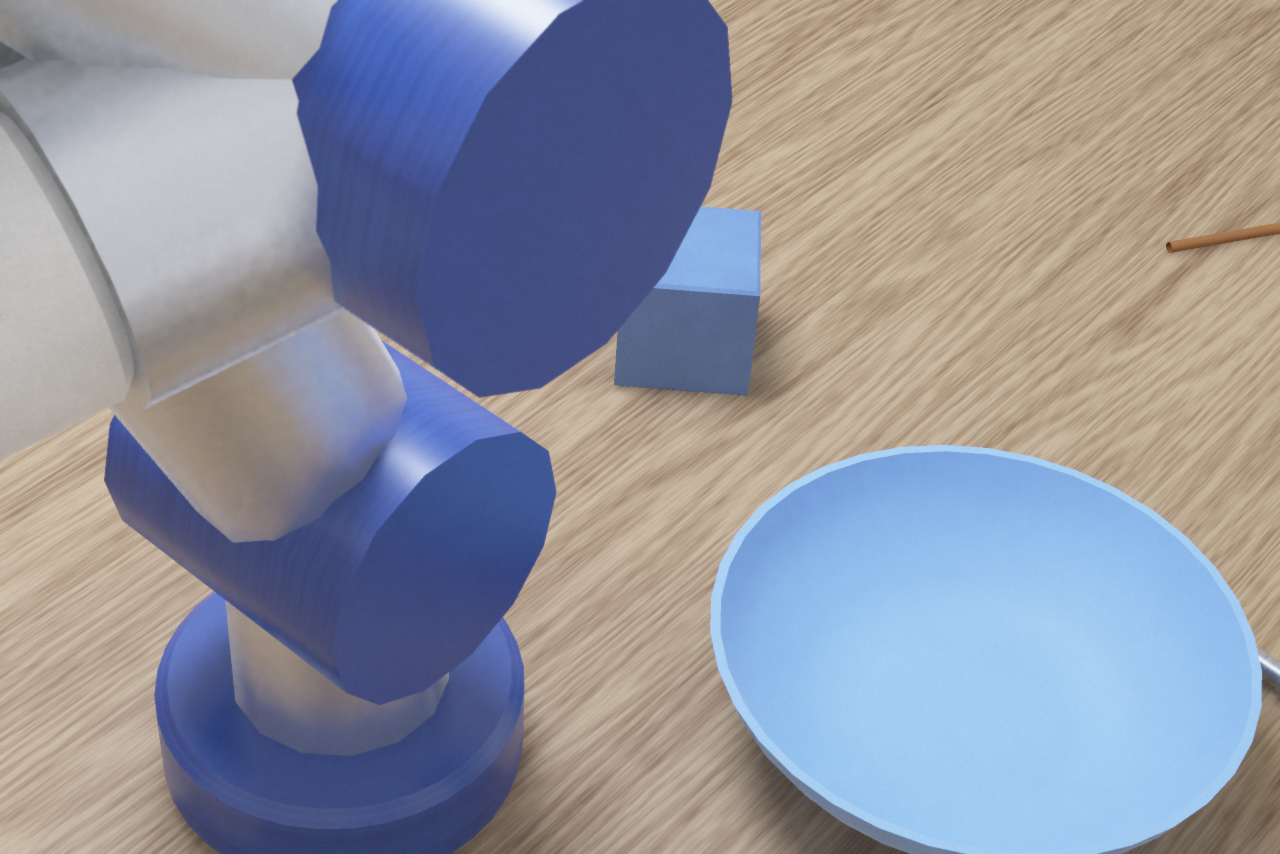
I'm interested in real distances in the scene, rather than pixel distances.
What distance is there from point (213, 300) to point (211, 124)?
0.030m

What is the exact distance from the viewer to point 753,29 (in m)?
0.992

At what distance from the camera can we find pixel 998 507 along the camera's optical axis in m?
0.733

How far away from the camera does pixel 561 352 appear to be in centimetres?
41.4

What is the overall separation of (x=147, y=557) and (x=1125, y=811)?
0.325 meters

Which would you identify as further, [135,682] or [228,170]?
[135,682]

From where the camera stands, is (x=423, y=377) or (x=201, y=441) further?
(x=423, y=377)

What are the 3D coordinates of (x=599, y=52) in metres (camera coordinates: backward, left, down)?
(-0.375, 0.007, -0.064)

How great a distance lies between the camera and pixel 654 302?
2.561ft

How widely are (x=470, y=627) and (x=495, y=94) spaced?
273 millimetres

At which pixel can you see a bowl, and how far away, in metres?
[984,654], 0.717 metres

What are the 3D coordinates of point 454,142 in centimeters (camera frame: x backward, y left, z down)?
(-35.8, 3.0, -4.6)

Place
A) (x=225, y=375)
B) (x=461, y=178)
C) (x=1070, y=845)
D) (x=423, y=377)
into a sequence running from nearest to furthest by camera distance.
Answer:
(x=461, y=178) < (x=225, y=375) < (x=423, y=377) < (x=1070, y=845)

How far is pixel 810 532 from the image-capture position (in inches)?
28.30

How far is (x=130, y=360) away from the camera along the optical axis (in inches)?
15.01

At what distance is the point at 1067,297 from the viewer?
86.3 centimetres

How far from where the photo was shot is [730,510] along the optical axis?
76.5cm

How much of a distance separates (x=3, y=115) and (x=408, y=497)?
0.638ft
